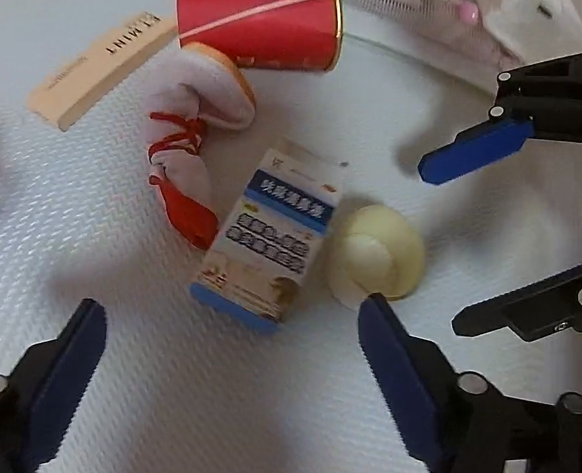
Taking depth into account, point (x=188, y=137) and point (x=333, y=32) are 80mm apart.
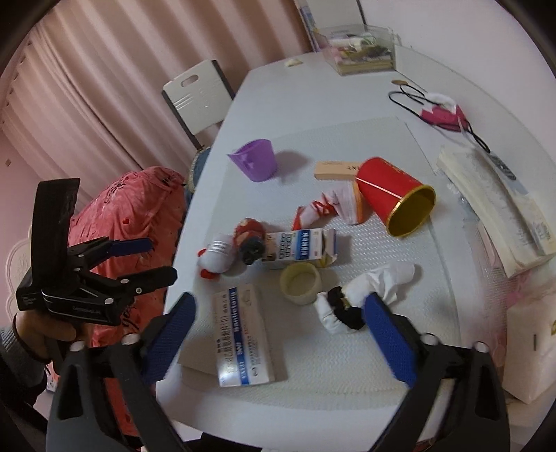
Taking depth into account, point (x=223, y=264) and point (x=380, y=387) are 220mm apart.
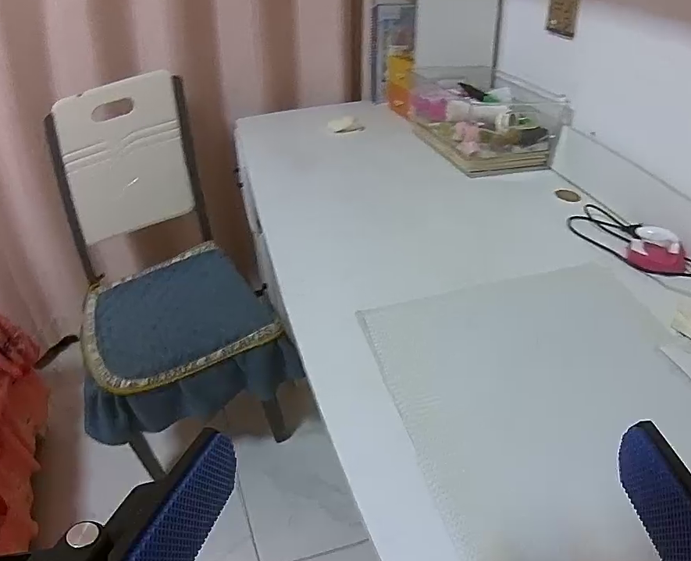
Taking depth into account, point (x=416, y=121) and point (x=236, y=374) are 673mm apart.
